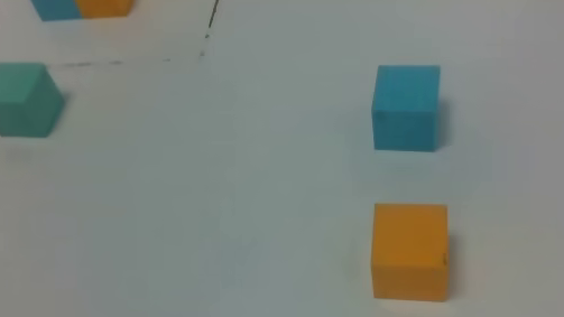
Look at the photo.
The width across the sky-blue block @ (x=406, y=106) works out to 39 mm.
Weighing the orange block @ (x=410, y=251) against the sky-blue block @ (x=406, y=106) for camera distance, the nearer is the orange block.
